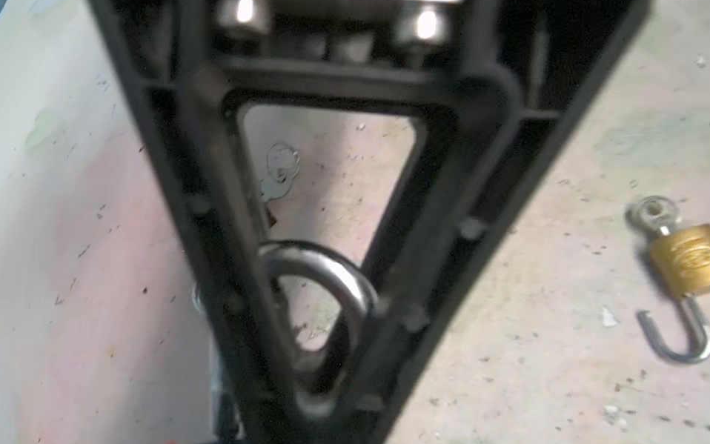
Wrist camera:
**Find the depth of point (126,406).
[A] 0.38m [B] 0.24m**
B

**How far off is point (653,326) from whoever took this picture?
[A] 0.20m [B] 0.62m [C] 0.35m**
A

**Which is at less depth: point (67,397) or point (520,401)?
[A] point (520,401) [B] point (67,397)**
A

